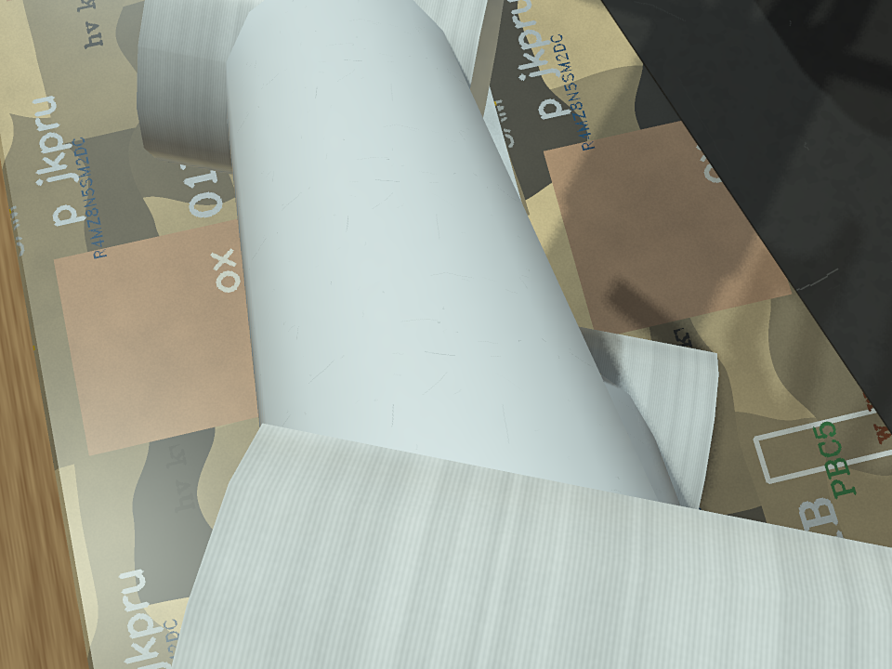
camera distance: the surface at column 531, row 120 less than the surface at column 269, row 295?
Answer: no
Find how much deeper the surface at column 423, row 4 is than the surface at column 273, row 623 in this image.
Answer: 8.5 in
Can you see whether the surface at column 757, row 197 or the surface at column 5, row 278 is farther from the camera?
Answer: the surface at column 5, row 278
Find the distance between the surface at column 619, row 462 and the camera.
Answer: 8.7 in
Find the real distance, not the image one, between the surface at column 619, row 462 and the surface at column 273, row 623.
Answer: 2.6 in
